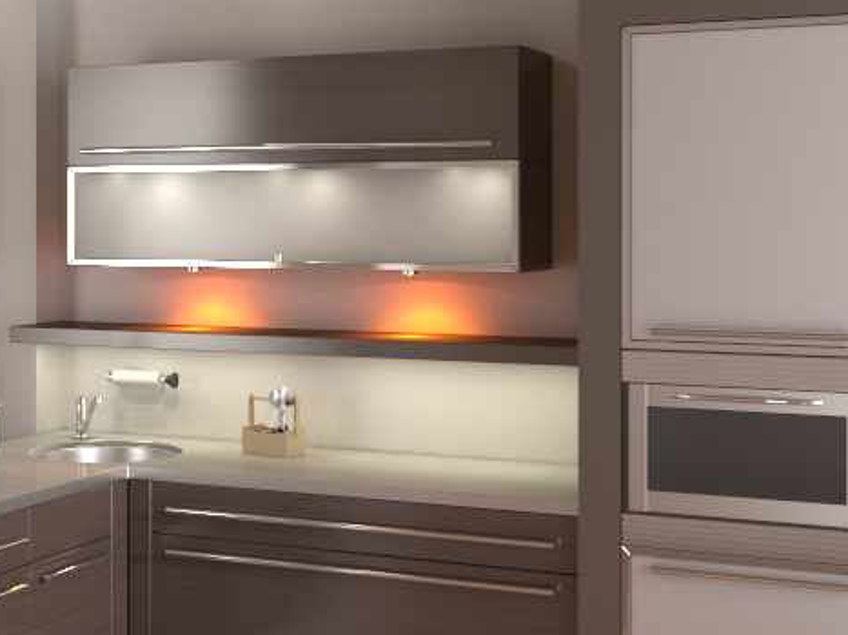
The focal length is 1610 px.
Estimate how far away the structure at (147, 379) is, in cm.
502.9
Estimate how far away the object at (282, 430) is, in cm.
468.6
